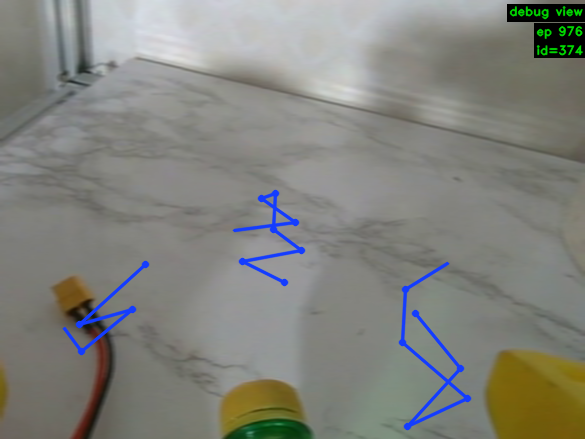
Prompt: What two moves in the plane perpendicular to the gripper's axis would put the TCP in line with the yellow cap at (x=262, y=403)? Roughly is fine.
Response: Right 6 mm; down 61 mm

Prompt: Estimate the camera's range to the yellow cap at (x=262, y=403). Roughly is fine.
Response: Approx. 163 mm

